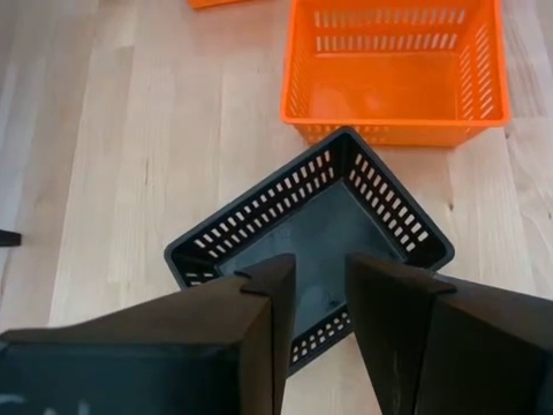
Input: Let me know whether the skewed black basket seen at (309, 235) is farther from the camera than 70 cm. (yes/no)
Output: No
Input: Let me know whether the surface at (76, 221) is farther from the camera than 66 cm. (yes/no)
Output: No
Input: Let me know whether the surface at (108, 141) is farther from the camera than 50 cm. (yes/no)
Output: No
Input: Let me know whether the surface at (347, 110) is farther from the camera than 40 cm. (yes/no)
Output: No
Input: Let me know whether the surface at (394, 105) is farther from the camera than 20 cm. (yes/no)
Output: Yes
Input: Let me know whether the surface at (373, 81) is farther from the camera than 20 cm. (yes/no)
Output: Yes
